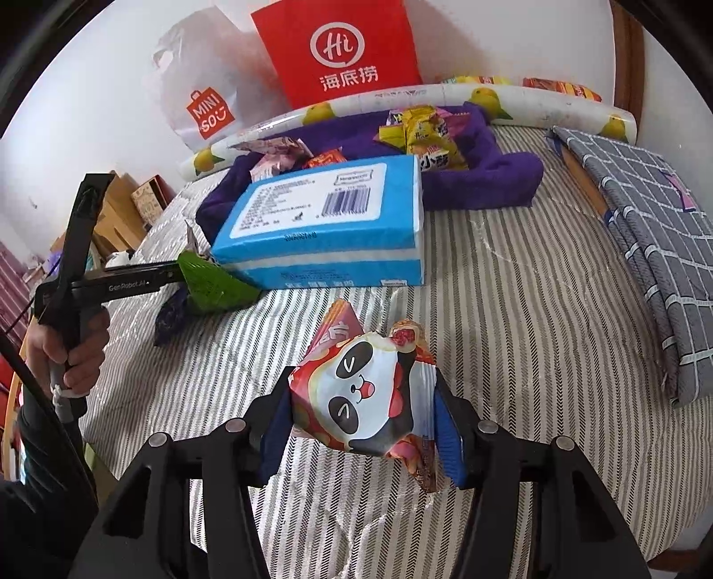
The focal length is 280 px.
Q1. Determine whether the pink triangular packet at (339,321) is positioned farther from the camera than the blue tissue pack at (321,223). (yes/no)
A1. no

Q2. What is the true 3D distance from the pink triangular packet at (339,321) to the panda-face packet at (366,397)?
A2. 4.0 cm

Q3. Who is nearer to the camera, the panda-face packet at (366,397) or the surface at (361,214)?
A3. the panda-face packet at (366,397)

